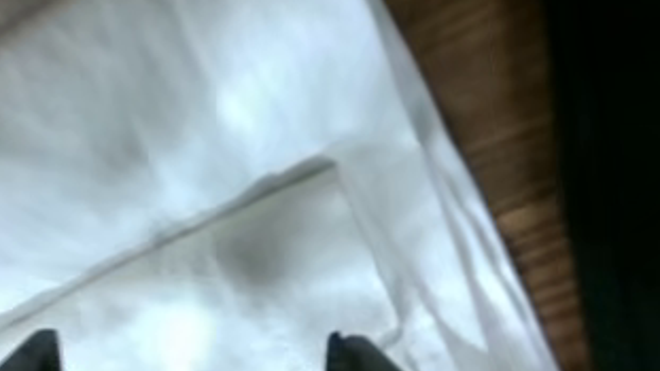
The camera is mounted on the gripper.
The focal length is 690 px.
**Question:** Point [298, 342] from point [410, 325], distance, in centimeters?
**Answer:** 2.2 cm.

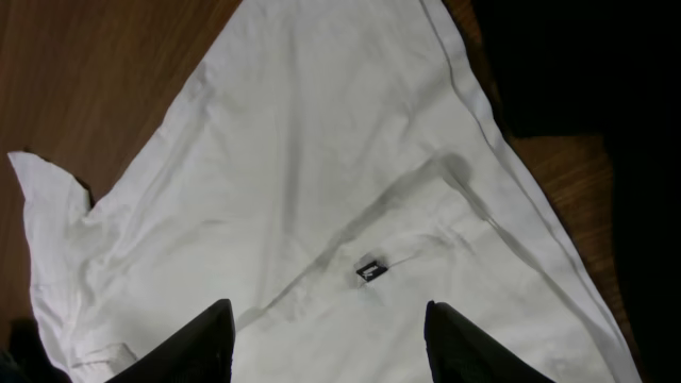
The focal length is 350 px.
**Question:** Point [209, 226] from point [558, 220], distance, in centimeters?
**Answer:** 25.5 cm.

